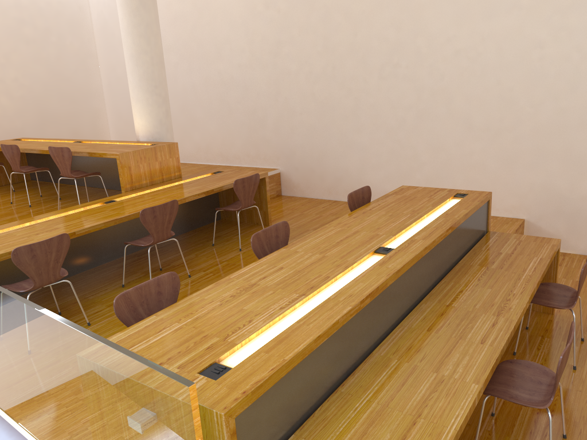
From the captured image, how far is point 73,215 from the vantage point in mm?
4168

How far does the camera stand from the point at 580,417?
9.18 ft

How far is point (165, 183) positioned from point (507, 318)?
368 centimetres

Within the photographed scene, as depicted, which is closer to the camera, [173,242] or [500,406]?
[500,406]

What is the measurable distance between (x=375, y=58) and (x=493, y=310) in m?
3.83

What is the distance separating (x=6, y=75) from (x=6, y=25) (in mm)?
704

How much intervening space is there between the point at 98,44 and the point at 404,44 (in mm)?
5424

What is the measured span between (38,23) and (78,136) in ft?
5.83

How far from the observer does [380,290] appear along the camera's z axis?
97.1 inches

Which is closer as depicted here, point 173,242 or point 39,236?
point 39,236

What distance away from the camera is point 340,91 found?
20.2 ft

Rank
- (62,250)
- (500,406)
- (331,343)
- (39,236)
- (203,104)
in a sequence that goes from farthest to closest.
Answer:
1. (203,104)
2. (39,236)
3. (62,250)
4. (500,406)
5. (331,343)

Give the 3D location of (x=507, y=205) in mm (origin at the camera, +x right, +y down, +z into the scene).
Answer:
(2272, -155, 5394)

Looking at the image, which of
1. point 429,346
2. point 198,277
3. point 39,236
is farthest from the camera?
point 198,277

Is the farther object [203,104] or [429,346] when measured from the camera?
[203,104]

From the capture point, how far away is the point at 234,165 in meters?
7.47

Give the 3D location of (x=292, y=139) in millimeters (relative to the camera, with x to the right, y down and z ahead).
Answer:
(-11, -1070, 6752)

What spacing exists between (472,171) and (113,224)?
373 cm

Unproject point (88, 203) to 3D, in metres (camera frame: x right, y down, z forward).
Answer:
(-1.84, -0.15, 4.57)

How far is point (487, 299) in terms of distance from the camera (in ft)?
9.56

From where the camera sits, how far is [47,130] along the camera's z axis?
8.00 m

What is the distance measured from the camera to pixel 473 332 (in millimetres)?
2572

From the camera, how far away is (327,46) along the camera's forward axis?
240 inches
